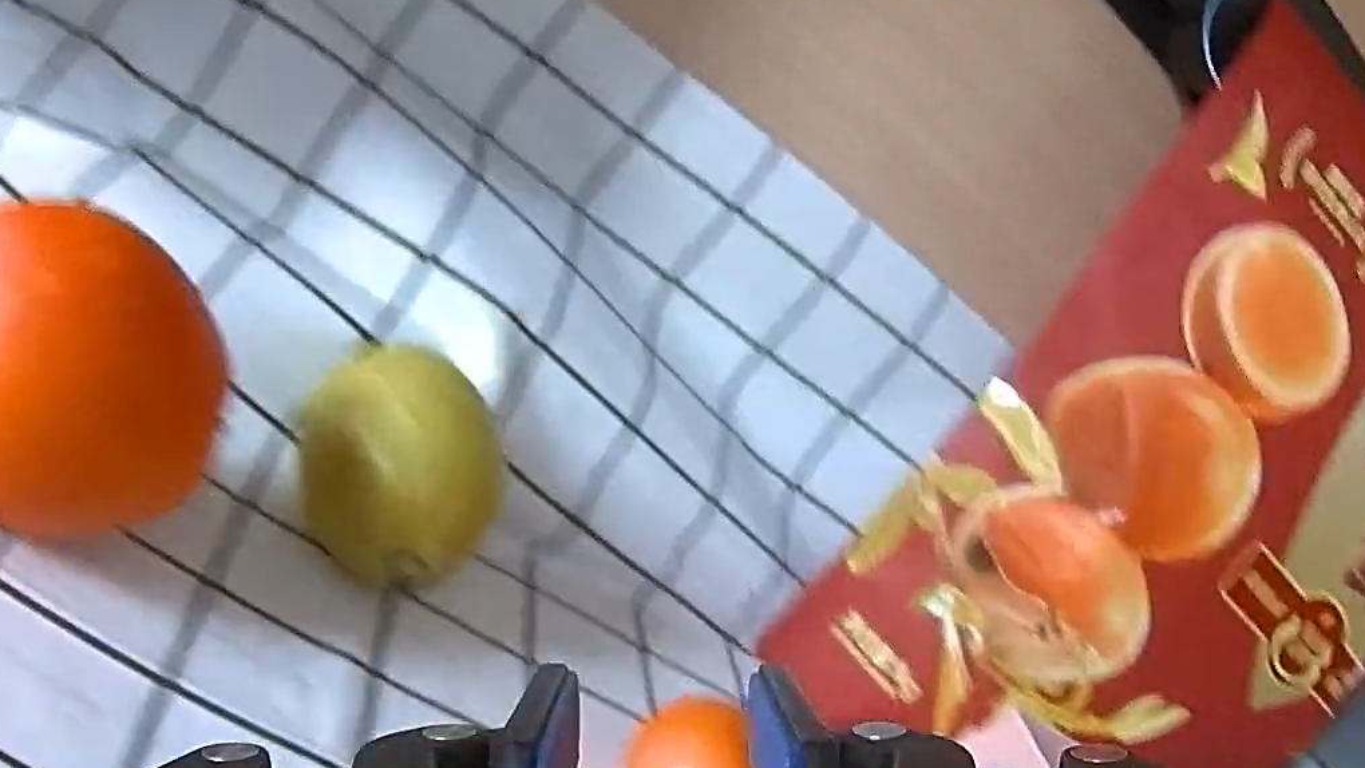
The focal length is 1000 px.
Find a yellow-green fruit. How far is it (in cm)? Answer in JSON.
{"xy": [402, 467], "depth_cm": 24.5}
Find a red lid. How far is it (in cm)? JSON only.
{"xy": [1215, 474], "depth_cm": 33.6}
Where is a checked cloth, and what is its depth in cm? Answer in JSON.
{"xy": [254, 99], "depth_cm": 28.3}
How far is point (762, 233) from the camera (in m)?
0.38
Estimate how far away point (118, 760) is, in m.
0.16
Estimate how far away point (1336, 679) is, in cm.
36.0
